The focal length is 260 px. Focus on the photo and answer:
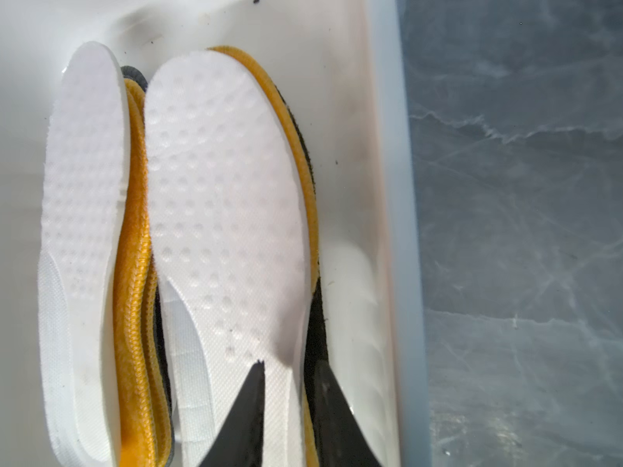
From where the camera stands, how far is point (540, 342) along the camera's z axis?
12.9 cm

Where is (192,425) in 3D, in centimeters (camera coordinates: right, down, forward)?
(-6.4, 9.6, 13.6)

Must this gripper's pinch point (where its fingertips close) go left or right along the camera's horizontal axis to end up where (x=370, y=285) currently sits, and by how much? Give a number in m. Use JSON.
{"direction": "right", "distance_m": 0.037}

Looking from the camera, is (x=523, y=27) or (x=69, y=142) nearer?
(x=523, y=27)

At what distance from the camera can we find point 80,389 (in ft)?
0.467

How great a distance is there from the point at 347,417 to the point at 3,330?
0.227m

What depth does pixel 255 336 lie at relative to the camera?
4.19 inches

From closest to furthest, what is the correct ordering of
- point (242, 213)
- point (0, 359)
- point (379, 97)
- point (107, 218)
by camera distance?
point (379, 97) → point (242, 213) → point (107, 218) → point (0, 359)

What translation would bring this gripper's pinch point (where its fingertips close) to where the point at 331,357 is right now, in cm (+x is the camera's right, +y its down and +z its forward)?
(1.8, 1.7, 5.5)

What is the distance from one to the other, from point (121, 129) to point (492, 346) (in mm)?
208

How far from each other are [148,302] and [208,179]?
8.7 cm

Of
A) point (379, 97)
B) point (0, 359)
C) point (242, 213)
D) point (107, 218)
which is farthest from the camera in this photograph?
point (0, 359)

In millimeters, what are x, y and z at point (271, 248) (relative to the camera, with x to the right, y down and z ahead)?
(-16, 5, 103)

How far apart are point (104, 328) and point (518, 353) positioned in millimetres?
208

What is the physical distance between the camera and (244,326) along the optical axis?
10.8 centimetres

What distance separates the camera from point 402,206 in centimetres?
6.9

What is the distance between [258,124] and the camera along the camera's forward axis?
0.103m

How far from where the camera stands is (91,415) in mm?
142

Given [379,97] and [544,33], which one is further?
[544,33]

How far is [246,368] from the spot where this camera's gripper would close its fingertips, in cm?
2.5

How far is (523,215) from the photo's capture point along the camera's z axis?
0.410 ft

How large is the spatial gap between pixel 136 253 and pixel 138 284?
0.054 feet

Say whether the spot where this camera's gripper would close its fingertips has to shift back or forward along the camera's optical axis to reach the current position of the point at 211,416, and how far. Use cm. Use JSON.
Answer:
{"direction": "forward", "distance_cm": 3.3}

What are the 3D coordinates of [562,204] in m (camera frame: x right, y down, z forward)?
(0.106, -0.011, 0.121)

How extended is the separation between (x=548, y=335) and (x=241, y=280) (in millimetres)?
139

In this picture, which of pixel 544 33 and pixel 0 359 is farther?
pixel 0 359

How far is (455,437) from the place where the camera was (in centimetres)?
14.3
